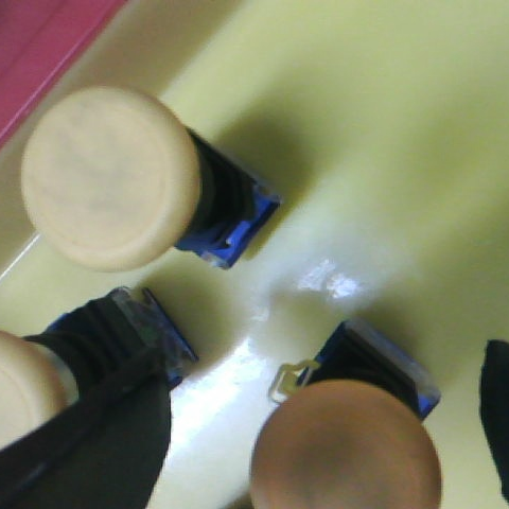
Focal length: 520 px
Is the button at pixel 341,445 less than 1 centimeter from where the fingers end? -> no
